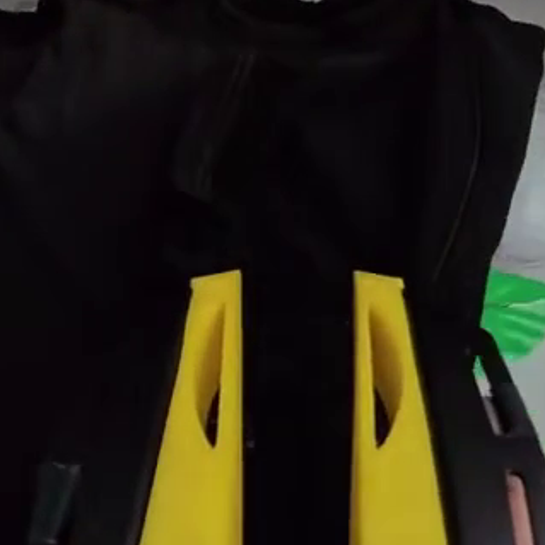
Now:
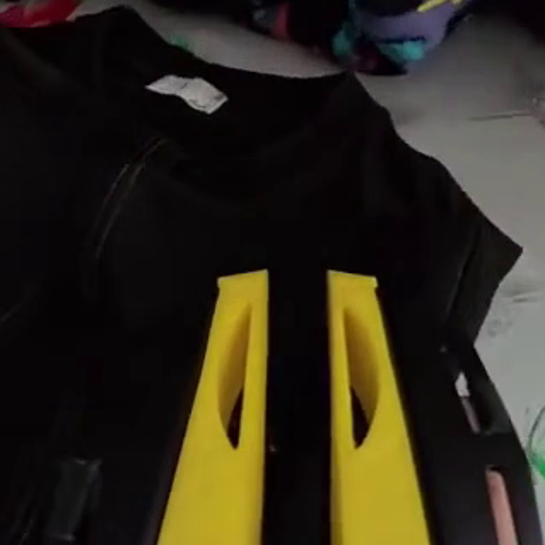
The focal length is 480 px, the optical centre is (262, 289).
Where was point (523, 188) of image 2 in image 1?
out of view
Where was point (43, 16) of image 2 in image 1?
out of view
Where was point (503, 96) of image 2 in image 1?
out of view
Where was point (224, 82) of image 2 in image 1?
out of view
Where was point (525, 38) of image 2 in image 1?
out of view
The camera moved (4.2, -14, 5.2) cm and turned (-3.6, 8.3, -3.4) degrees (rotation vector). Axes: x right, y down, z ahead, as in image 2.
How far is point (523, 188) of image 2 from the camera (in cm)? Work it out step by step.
In image 1: out of view, so can't triangulate
Estimated depth ≈ 25.3 cm
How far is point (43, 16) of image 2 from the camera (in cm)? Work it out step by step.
In image 1: out of view, so can't triangulate
Estimated depth ≈ 35.4 cm
